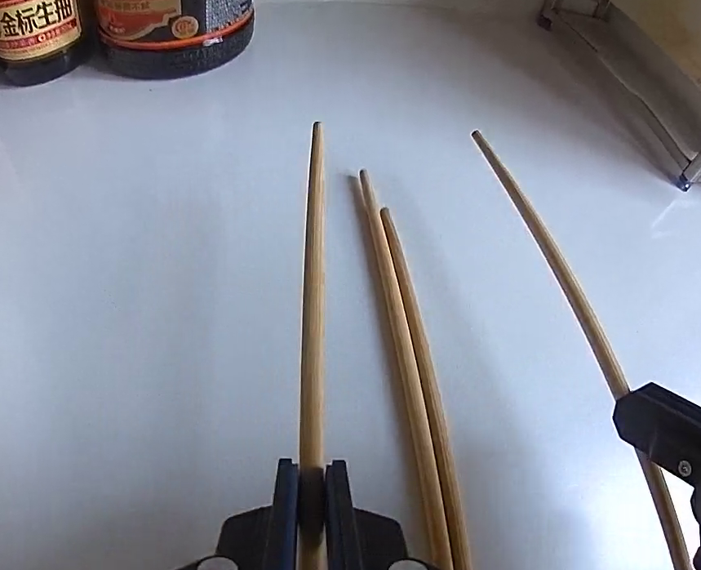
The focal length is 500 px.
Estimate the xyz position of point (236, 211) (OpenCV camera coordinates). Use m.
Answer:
(-0.051, -0.034, 0.222)

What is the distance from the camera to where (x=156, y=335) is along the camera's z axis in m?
0.18

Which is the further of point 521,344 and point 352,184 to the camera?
point 352,184

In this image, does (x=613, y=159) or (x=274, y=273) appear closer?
(x=274, y=273)

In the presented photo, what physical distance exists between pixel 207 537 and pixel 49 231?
0.503 feet

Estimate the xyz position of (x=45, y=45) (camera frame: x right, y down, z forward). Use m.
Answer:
(-0.176, -0.151, 0.234)

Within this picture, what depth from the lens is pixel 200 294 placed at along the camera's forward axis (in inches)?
7.73

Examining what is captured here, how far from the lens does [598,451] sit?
0.19 m

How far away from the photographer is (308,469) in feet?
0.39

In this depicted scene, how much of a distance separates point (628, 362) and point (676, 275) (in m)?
0.09

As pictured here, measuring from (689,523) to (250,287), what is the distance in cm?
23.5

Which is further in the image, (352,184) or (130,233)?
(352,184)

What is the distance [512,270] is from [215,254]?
0.14 m

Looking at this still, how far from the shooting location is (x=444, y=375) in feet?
0.65

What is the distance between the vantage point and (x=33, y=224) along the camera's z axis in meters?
0.20

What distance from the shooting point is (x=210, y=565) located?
7.2cm

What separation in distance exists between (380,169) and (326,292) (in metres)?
0.08

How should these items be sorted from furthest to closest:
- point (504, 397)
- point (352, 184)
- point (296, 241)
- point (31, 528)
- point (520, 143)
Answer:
1. point (520, 143)
2. point (352, 184)
3. point (296, 241)
4. point (504, 397)
5. point (31, 528)

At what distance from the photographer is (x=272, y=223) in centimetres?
22.2

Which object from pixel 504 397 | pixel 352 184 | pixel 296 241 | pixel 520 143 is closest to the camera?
pixel 504 397

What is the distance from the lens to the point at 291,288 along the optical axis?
0.674ft

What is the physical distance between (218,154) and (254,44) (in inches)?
4.48

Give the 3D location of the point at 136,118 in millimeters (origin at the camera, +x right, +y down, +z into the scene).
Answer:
(-115, -95, 247)
